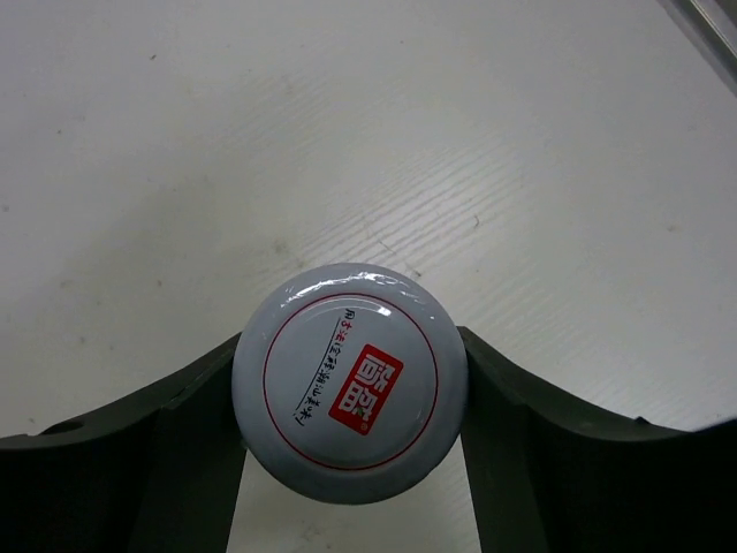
Q1. So is the white-lidded jar at column 348, row 381 further from the camera than 4.5 centimetres, would you say?
A1. Yes.

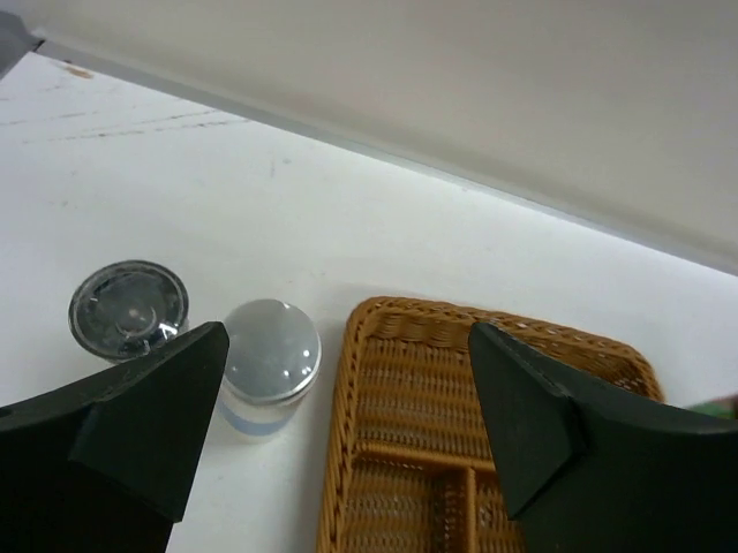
Q2. So is the wicker tray at column 461, row 380 further from the camera than 90 centimetres, would you say?
A2. No.

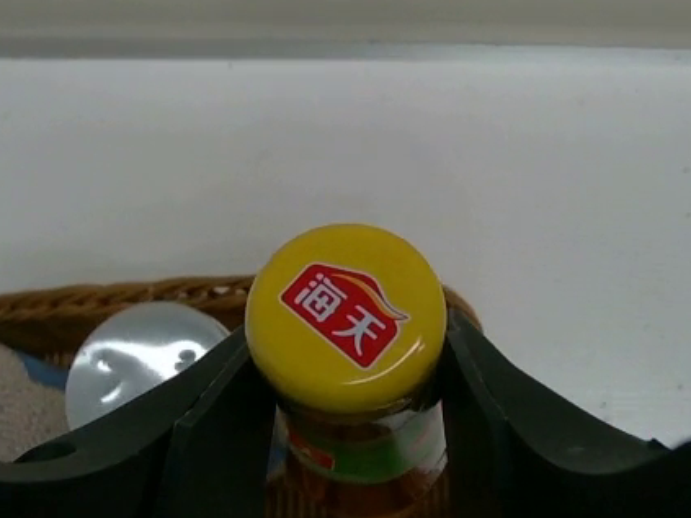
Q3. So is the sauce bottle at column 347, row 314 further from the camera than 8 centimetres, would you say?
A3. Yes.

